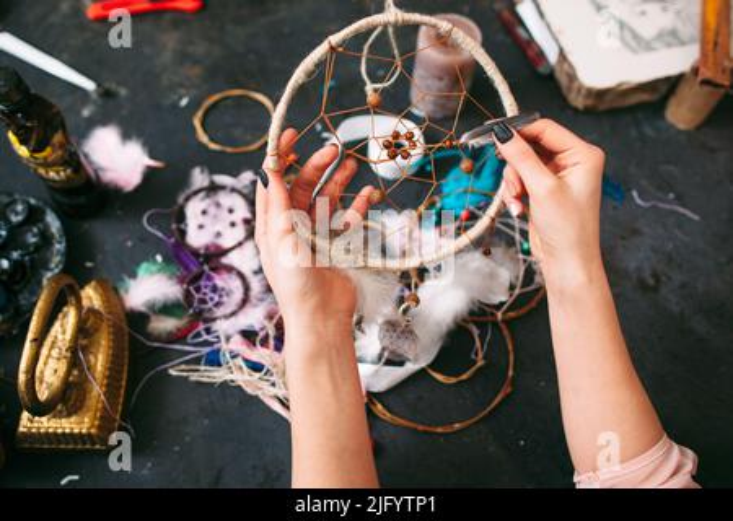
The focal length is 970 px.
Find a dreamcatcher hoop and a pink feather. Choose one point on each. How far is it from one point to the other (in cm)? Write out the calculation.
Dreamcatcher hoop: at (310, 70), depth ≈ 77.0 cm
Pink feather: at (118, 158), depth ≈ 98.3 cm
Gap in the image plane ≈ 21.3 cm
Depth gap = 98.3 − 77.0 = 21.3 cm
Straight-line distance = √(gap in the image plane² + depth gap²) = √(21.3² + 21.3²) = 30.1 cm
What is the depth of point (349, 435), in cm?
72.7
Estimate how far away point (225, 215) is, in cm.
95.7
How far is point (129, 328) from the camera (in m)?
0.919
